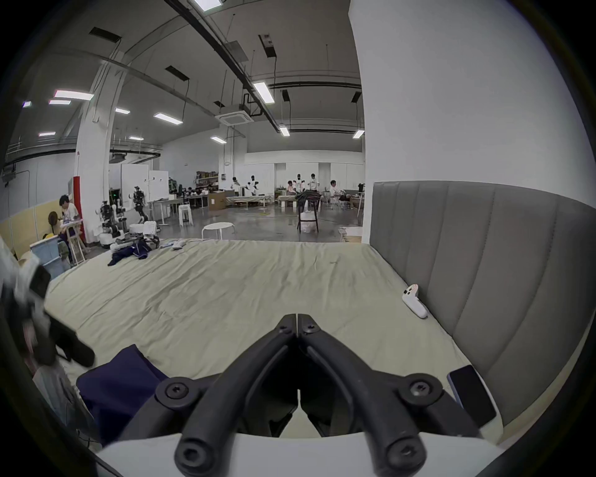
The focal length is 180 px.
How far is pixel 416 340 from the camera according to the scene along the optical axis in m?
0.322

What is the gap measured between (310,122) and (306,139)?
5.474 ft

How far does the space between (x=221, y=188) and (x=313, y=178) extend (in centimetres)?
441.4

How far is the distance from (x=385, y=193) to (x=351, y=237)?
2165mm

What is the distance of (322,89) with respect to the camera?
19.454 ft

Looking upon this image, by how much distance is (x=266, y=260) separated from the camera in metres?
0.815

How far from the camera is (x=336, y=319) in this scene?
0.435 meters

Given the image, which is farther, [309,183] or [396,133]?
[309,183]

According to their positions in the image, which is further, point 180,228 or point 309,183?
point 309,183

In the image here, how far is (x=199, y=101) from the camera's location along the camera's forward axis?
573.3 cm

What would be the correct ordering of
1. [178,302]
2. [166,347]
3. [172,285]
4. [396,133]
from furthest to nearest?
[396,133]
[172,285]
[178,302]
[166,347]

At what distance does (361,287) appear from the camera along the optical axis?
587mm

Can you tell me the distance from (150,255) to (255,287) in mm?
781

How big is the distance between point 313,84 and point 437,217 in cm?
515.6

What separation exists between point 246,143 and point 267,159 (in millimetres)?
1517

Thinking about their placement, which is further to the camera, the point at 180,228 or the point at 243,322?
the point at 180,228

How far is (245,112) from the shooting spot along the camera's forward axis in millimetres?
4584

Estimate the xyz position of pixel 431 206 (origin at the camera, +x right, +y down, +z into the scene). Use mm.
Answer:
(408, -98, 437)

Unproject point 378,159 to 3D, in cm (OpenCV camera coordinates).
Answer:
(55.1, -53.8, 104.6)

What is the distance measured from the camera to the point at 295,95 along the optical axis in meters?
6.481

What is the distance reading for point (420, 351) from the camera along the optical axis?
0.289m

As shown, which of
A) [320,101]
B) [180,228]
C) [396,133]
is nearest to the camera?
[396,133]

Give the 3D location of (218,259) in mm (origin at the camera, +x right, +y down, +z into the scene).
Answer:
(-392, 102, 813)
